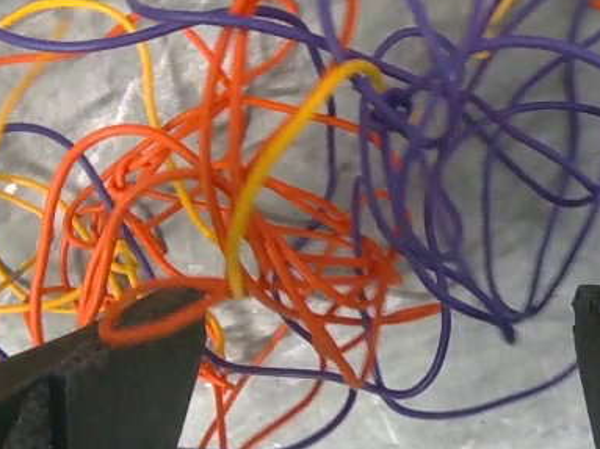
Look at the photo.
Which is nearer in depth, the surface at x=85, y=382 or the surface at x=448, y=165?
the surface at x=85, y=382
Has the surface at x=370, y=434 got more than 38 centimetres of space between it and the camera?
no
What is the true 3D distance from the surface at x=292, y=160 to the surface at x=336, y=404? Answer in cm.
6.9 centimetres
